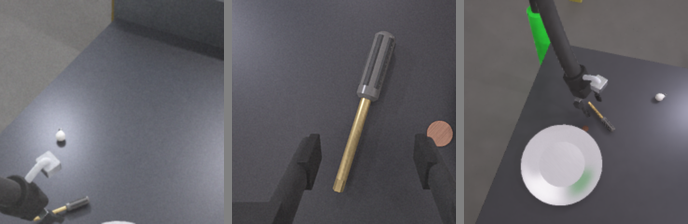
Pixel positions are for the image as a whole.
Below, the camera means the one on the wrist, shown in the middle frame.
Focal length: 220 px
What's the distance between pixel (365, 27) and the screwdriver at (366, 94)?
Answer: roughly 6.8cm
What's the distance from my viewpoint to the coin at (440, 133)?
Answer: roughly 18.6cm
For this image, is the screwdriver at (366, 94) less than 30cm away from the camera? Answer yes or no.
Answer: yes
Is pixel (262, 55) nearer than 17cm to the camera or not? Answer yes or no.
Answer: no
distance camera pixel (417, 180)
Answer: roughly 18.7cm
